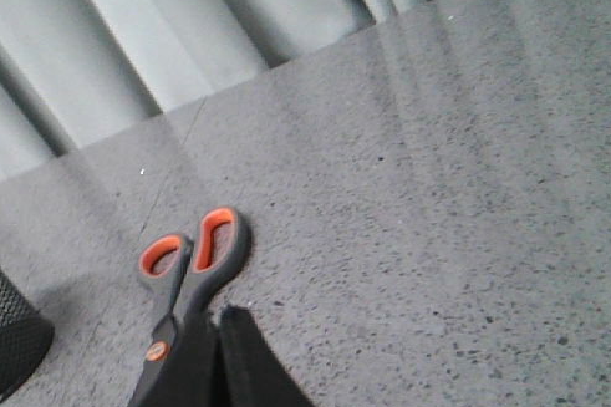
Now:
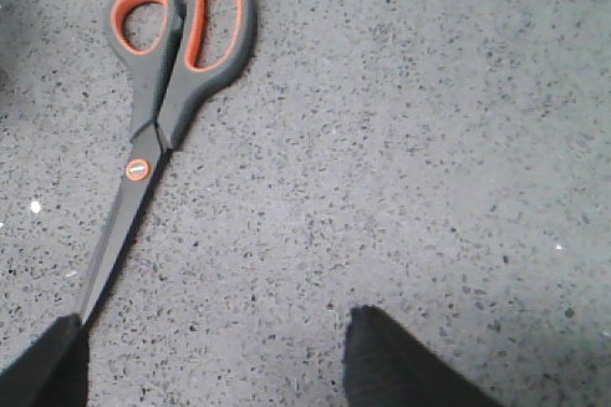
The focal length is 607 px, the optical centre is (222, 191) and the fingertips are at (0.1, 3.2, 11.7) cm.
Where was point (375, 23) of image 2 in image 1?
[340, 206]
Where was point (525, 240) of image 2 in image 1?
[502, 300]
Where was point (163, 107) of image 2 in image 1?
[177, 303]
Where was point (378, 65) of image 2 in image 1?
[348, 228]
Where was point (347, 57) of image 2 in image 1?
[323, 232]
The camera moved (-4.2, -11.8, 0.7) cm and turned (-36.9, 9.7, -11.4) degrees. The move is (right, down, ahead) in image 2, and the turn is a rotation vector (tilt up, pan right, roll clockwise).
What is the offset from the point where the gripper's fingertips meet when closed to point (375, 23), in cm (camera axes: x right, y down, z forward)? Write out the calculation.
Same point in image 1: (340, 206)
Lens distortion: small
With the camera's turn undone = (340, 206) rotated by (36.9, -9.7, 11.4) degrees = (285, -215)
Shift in y = -215 - 23 = -238 px
Pixels from centre = -215 - 191 = -406 px
Depth = (focal length · move down - pixels from centre · move ahead) / shift = (607 · (-11.8) - (-406) · 0.7) / (-238) = (-7162.6 - (-284.2)) / (-238) = -6878.4 / (-238) = 28.9 cm
Right of the camera = (x - centre x) · depth / focal length = (375 - 222) · 28.9 / 607 = 7.3 cm
Down from the camera = (y - centre y) · depth / focal length = (23 - 191) · 28.9 / 607 = -8.0 cm
From the fingertips = (right, down, depth) - fingertips = (7.3, -8.0, 28.9) - (0.1, 3.2, 11.7) = (7.2, -11.2, 17.2) cm
Between the fingers? no
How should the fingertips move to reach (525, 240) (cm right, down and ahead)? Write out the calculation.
Same point in image 1: (502, 300)
Lens distortion: small
With the camera's turn undone = (502, 300) rotated by (36.9, -9.7, 11.4) degrees = (411, -59)
Shift in y = -59 - 240 = -299 px
Pixels from centre = -59 - 191 = -250 px
Depth = (focal length · move down - pixels from centre · move ahead) / shift = (607 · (-11.8) - (-250) · 0.7) / (-299) = (-7162.6 - (-175)) / (-299) = -6987.6 / (-299) = 23.4 cm
Right of the camera = (x - centre x) · depth / focal length = (525 - 222) · 23.4 / 607 = 11.7 cm
Down from the camera = (y - centre y) · depth / focal length = (240 - 191) · 23.4 / 607 = 1.9 cm
From the fingertips = (right, down, depth) - fingertips = (11.7, 1.9, 23.4) - (0.1, 3.2, 11.7) = (11.6, -1.3, 11.7) cm
Between the fingers? no
